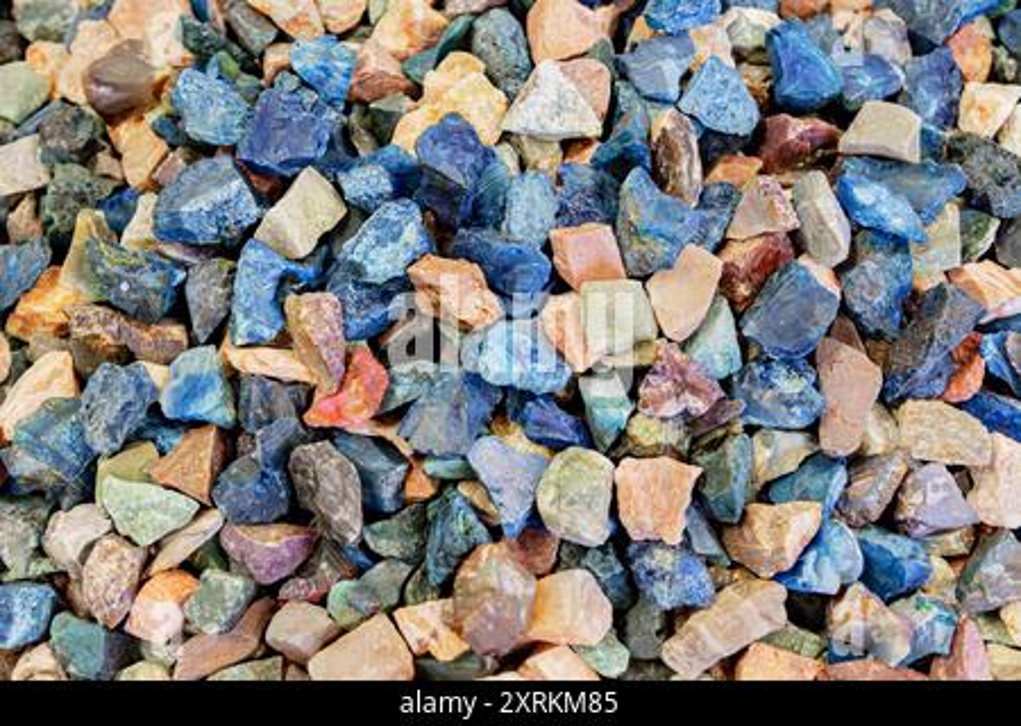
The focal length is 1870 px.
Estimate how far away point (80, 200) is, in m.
0.421
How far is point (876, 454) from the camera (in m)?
0.383
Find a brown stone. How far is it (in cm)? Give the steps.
Location: (727, 627)
Endpoints: (668, 663), (783, 588)
Span in the image = sqrt((783 - 668)**2 + (663 - 588)**2) = 137 px
True span ~ 2.7 cm
Distance from the camera = focal length * true span / span in the image = 1870 * 2.7 / 137 = 36.9 cm
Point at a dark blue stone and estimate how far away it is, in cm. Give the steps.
Location: (450, 169)
Endpoints: (448, 223), (454, 114)
Span in the image = sqrt((454 - 448)**2 + (223 - 114)**2) = 109 px
True span ~ 2.3 cm
Distance from the camera = focal length * true span / span in the image = 1870 * 2.3 / 109 = 39.5 cm
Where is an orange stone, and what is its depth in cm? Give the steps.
Location: (366, 654)
Endpoints: (309, 665), (407, 647)
Span in the image = sqrt((407 - 309)**2 + (665 - 647)**2) = 100 px
True span ~ 1.9 cm
Distance from the camera = focal length * true span / span in the image = 1870 * 1.9 / 100 = 35.5 cm
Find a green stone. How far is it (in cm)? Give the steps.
Location: (218, 602)
Endpoints: (191, 625), (248, 577)
Span in the image = sqrt((248 - 191)**2 + (625 - 577)**2) = 75 px
True span ~ 1.5 cm
Distance from the camera = focal length * true span / span in the image = 1870 * 1.5 / 75 = 37.4 cm
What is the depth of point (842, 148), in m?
0.403
